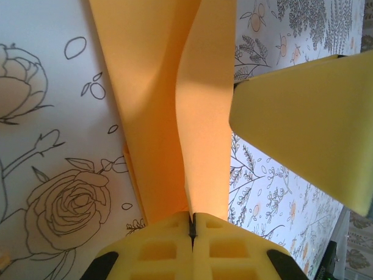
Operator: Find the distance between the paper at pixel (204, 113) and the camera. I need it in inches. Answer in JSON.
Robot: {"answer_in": 3.8}
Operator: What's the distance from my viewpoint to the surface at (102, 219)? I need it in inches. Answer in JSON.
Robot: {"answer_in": 3.3}
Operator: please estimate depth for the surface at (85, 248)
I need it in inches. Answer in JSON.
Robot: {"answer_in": 3.1}
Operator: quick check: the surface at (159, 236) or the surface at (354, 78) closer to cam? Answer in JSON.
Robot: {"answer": "surface at (354, 78)"}
